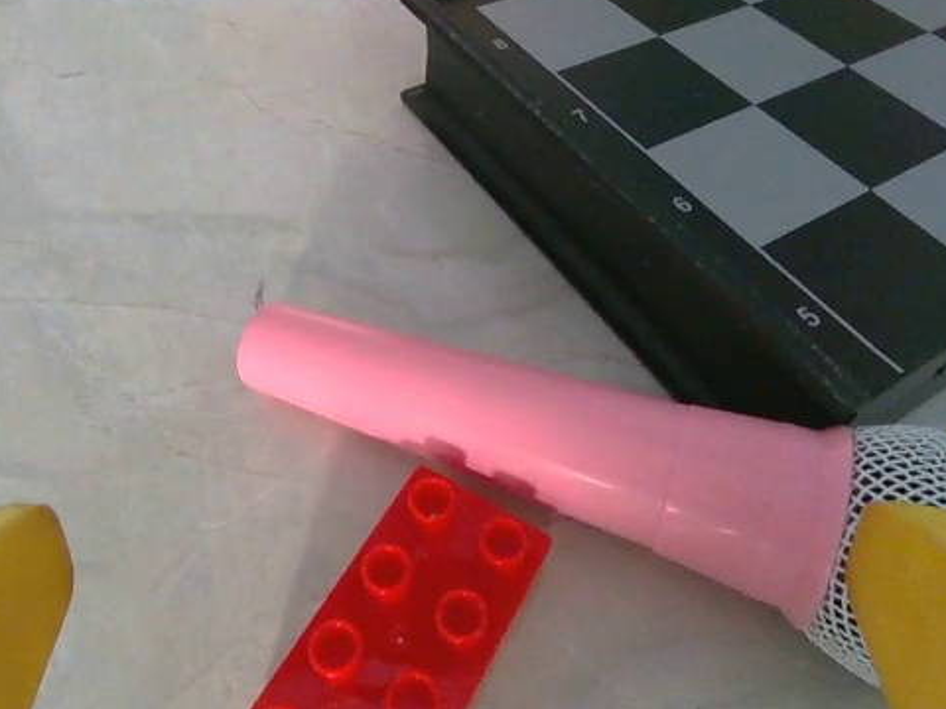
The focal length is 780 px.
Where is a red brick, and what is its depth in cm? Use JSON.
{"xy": [406, 597], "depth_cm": 14.1}
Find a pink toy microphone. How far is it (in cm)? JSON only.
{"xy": [562, 442], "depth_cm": 15.7}
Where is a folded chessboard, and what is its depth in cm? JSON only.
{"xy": [818, 99], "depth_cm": 21.9}
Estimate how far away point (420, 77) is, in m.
0.289
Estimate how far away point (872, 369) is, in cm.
15.6
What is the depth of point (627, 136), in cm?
20.4
